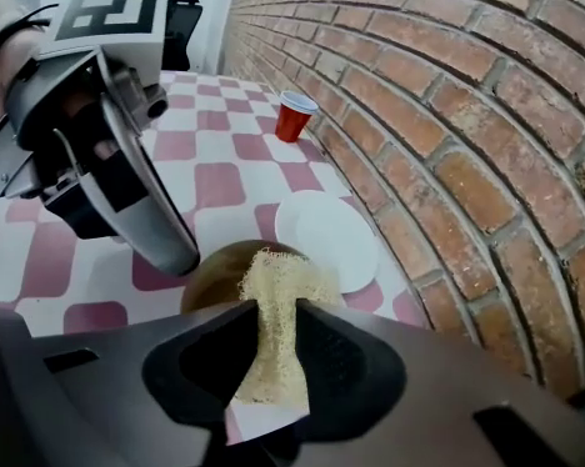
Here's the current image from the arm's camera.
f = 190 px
(1) From where the camera stands, is point (211, 157) or point (306, 184) closer?
Solution: Point (211, 157).
(2) In this photo, does the yellow sponge at (275, 304) lie less than 300 millimetres from the point the shot was taken from?
Solution: Yes.
(3) Using depth, how far is point (294, 55) from the plate at (329, 236)? No need to be exact.
Solution: 563 millimetres.
(4) Calculate the distance from the yellow sponge at (275, 304) to the bowl at (213, 267). No need to be exact.
Solution: 61 millimetres.
(5) What's the camera depth reading for the bowl at (213, 267)? No need to be exact.
Solution: 146 millimetres.
(6) depth of the plate at (329, 236)
No need to be exact.
Solution: 266 millimetres.
(7) How long would a straight line from point (384, 162) to point (306, 184) be? No need to be exact.
Solution: 133 millimetres.
